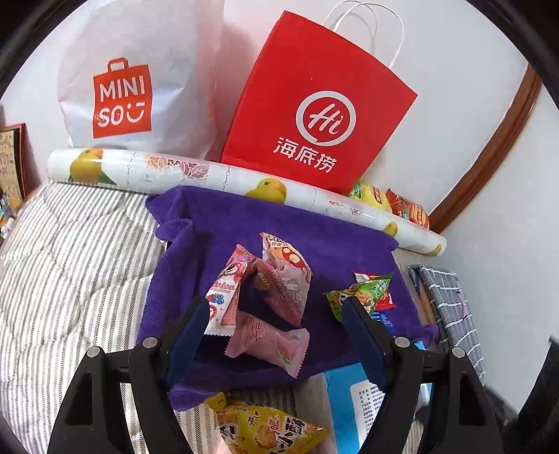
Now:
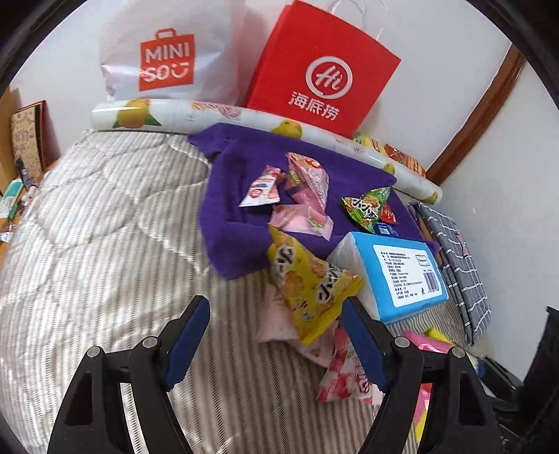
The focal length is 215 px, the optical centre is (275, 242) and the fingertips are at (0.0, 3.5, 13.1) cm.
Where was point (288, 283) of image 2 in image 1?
[232, 449]
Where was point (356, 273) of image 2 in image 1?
[320, 426]
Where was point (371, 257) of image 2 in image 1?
[344, 404]
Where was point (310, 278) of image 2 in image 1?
[256, 451]
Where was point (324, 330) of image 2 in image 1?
out of view
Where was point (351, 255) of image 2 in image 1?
[320, 399]
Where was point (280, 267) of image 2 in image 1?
[224, 434]
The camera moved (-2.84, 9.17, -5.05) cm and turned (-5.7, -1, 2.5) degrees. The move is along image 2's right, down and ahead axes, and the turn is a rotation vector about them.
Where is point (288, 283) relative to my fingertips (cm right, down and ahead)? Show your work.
Same point in image 1: (232, 449)
Lens distortion: too large to triangulate
Depth ≈ 14.8 cm
Right of the camera = (x - centre x) · depth / focal length = (288 - 275) · 14.8 / 215 = 0.9 cm
Down from the camera = (y - centre y) · depth / focal length = (283 - 242) · 14.8 / 215 = 2.8 cm
From the fingertips = (right, down, depth) - fingertips = (0.9, 2.8, 14.8) - (0.0, 3.5, 13.1) = (0.9, -0.7, 1.7) cm
Between the fingers? no
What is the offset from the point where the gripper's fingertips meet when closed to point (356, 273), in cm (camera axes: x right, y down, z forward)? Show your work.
Same point in image 1: (320, 426)
Lens distortion: too large to triangulate
Depth ≈ 18.1 cm
Right of the camera ≈ 7.2 cm
Down from the camera ≈ 2.8 cm
From the fingertips = (right, down, depth) - fingertips = (7.2, 2.8, 18.1) - (0.0, 3.5, 13.1) = (7.2, -0.7, 5.0) cm
Between the fingers? no
